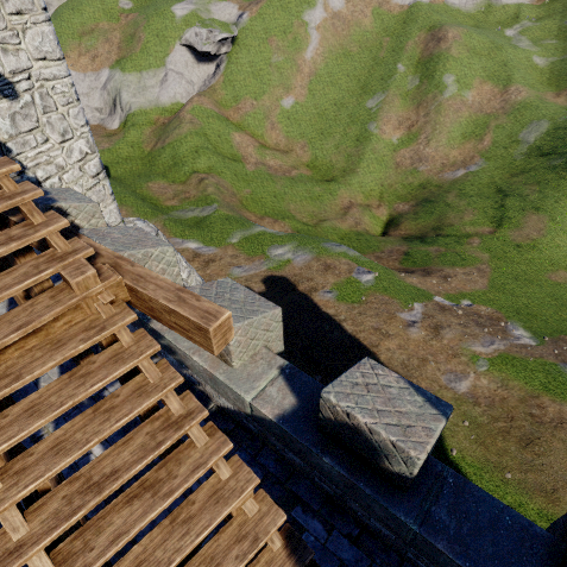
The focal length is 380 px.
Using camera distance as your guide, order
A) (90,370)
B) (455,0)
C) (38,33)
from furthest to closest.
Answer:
(455,0), (38,33), (90,370)

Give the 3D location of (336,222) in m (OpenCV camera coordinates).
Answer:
(5.63, -6.36, 40.72)

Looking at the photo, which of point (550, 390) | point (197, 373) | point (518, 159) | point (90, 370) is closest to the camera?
point (90, 370)

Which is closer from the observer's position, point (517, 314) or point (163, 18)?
point (517, 314)

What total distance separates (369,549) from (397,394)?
223 centimetres

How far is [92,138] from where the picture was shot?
38.0 feet

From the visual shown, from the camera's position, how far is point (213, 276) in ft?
90.7

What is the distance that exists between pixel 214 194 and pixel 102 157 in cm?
1673

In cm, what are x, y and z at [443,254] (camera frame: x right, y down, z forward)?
(1420, -247, 3413)

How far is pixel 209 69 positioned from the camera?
53.2 metres

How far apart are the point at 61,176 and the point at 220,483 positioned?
1068 centimetres

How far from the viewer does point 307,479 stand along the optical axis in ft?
19.1

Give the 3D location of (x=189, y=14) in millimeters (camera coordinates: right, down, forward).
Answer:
(-12906, -36641, 53219)

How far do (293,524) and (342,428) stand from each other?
1.84m

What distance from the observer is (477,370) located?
21.0 metres

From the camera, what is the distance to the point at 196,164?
41.7 meters

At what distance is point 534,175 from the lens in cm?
4030

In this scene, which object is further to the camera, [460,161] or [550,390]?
[460,161]

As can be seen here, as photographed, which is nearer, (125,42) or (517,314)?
(517,314)

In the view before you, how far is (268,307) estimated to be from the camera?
21.1ft

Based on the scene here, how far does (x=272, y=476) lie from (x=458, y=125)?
2026 inches

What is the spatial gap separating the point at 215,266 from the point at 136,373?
80.0 feet

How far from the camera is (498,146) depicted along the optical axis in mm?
44664
